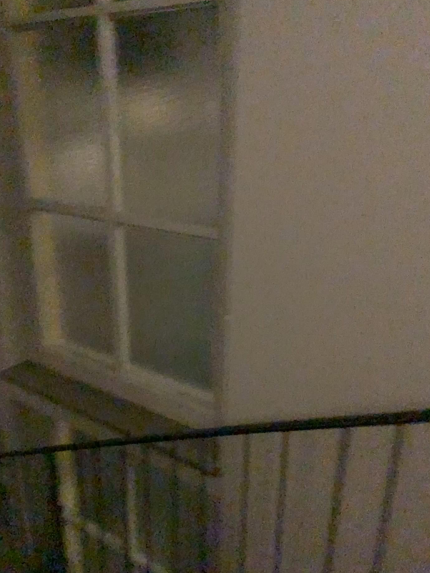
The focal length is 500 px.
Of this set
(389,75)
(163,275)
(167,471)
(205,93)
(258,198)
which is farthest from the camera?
(167,471)

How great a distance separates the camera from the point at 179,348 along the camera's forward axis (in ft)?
7.87

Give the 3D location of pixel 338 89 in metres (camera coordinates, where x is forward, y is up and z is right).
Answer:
(1.42, 0.57, 0.35)

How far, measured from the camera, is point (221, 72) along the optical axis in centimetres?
186

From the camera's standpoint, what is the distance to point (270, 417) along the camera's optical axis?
1.88 m

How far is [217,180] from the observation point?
200 cm

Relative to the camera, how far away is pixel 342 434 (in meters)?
1.71

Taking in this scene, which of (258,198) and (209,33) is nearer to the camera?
(258,198)

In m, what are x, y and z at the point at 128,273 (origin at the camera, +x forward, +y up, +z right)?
(2.44, 0.07, -0.43)

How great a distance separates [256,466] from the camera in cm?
199

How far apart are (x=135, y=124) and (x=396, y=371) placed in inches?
59.7

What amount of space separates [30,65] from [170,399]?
1867 millimetres

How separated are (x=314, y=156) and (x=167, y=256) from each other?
3.15ft

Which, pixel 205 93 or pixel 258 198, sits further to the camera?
pixel 205 93

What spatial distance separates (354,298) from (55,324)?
1.91 metres

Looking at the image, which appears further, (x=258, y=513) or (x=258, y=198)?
(x=258, y=513)

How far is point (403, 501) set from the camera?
65.2 inches

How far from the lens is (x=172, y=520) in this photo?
2656 millimetres

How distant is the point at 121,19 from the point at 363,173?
134 cm

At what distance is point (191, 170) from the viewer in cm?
208

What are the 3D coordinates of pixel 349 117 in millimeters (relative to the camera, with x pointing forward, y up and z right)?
(1425, 486, 387)

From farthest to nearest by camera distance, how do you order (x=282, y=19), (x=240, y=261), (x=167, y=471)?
(x=167, y=471) > (x=240, y=261) > (x=282, y=19)

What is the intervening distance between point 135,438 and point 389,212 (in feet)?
5.24
